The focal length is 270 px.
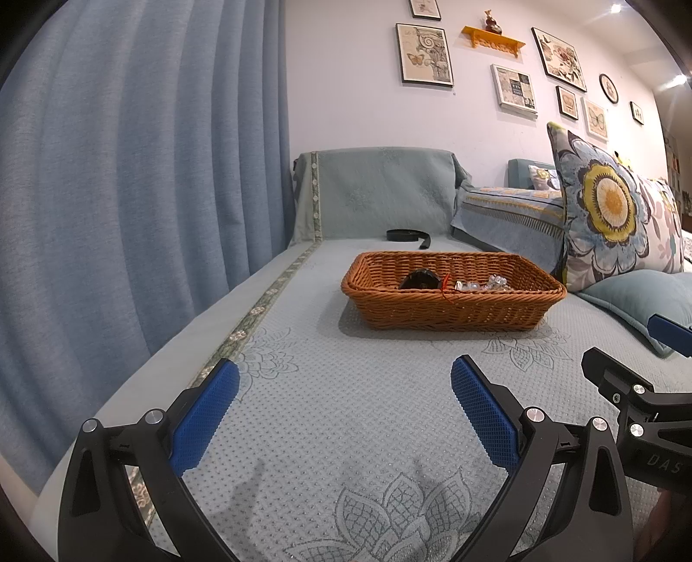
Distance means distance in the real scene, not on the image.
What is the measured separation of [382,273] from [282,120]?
1.153 metres

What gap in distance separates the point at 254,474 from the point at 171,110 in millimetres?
620

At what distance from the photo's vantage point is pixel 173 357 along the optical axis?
0.301 meters

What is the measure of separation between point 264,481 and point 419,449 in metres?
0.110

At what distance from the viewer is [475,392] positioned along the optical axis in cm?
8.3

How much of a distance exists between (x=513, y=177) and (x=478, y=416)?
5.284 ft

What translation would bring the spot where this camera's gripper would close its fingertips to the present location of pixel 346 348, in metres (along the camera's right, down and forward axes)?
(0.002, 0.036, 0.166)

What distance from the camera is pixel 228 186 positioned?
0.690 metres

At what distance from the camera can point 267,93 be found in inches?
36.14

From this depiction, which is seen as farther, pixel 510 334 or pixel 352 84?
pixel 352 84

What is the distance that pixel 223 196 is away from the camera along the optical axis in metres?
0.691

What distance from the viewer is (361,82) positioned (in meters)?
1.154

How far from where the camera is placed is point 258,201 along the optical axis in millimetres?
858

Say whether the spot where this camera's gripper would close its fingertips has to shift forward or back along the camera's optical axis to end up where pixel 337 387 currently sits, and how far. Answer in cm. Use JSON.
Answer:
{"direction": "forward", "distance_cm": 10.4}

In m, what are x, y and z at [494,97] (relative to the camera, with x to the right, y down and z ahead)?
(0.894, -1.137, 1.106)

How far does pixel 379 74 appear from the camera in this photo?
44.47 inches

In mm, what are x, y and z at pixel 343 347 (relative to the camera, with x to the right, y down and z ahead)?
(-2, 70, 299)

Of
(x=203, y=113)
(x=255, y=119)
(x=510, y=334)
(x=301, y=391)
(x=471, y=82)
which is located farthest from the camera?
(x=471, y=82)

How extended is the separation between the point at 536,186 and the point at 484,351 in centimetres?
129.9

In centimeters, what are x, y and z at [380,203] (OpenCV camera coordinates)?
(16.4, -38.1, 117.8)

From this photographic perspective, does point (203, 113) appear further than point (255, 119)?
No

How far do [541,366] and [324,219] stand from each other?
110.3cm

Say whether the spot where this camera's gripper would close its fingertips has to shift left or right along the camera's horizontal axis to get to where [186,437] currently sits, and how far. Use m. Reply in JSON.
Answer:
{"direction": "left", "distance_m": 0.048}

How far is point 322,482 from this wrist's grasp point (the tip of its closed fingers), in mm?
95

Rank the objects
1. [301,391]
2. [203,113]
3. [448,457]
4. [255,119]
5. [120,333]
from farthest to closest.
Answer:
[255,119], [203,113], [120,333], [301,391], [448,457]

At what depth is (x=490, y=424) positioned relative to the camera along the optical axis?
0.223 ft

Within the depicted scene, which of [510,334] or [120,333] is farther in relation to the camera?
[120,333]
